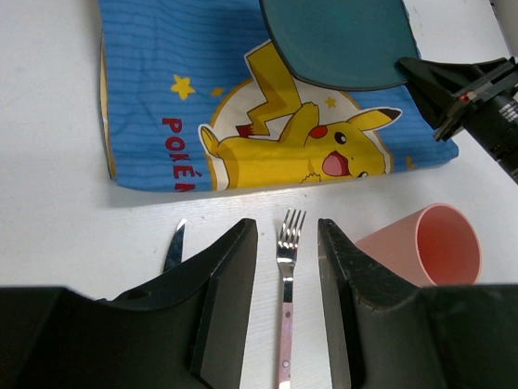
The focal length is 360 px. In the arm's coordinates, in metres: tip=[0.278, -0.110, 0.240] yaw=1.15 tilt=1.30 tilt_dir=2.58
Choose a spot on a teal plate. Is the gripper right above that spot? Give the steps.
Teal plate: pixel (335, 12)
Spot straight below the gripper: (186, 283)
Offset right in the image ≈ 0.113 m
Offset up in the image ≈ 0.283 m
Image right, in the arm's axes = (cos(yaw), sin(yaw)) = (cos(1.15), sin(1.15)) = (0.408, 0.913)
Image up, in the arm's axes = (-sin(yaw), cos(yaw)) = (-0.913, 0.408)
Move = offset right × image right + offset up × image up = 0.113 × (0.408, 0.913) + 0.283 × (-0.913, 0.408) = (-0.212, 0.219) m
Goal = tip + move = (0.278, -0.110) + (-0.212, 0.219) = (0.066, 0.109) m
Length of the move = √((-0.212)² + 0.219²) = 0.305 m
Lined up (within 0.02 m)? 0.305 ≥ 0.02, so no
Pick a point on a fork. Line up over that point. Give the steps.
Fork: pixel (290, 233)
Spot straight below the gripper: (186, 283)
Offset right in the image ≈ 0.108 m
Offset up in the image ≈ 0.058 m
Image right, in the arm's axes = (cos(yaw), sin(yaw)) = (cos(1.15), sin(1.15)) = (0.408, 0.913)
Image up, in the arm's axes = (-sin(yaw), cos(yaw)) = (-0.913, 0.408)
Move = offset right × image right + offset up × image up = 0.108 × (0.408, 0.913) + 0.058 × (-0.913, 0.408) = (-0.009, 0.122) m
Goal = tip + move = (0.278, -0.110) + (-0.009, 0.122) = (0.269, 0.012) m
Length of the move = √((-0.009)² + 0.122²) = 0.122 m
Lined up before the move (within 0.02 m)? 0.122 ≥ 0.02, so no
